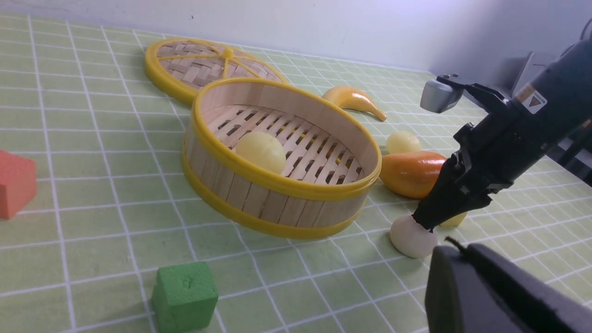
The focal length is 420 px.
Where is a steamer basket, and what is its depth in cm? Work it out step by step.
Pixel: (303, 204)
Opposite edges: (188, 126), (367, 192)
Span in the image = sqrt((367 - 188)^2 + (192 - 126)^2) = 191 px
True span ≈ 19.1 cm
Depth = focal length * true span / span in the image = 420 * 19.1 / 191 = 42.0 cm
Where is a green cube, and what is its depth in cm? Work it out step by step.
Pixel: (186, 292)
Opposite edges: (152, 303), (217, 292)
Span in the image = sqrt((217 - 152)^2 + (303 - 292)^2) = 66 px
True span ≈ 4.9 cm
Depth = focal length * true span / span in the image = 420 * 4.9 / 66 = 31.2 cm
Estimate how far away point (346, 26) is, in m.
0.89
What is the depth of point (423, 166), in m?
0.53
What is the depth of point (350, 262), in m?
0.42
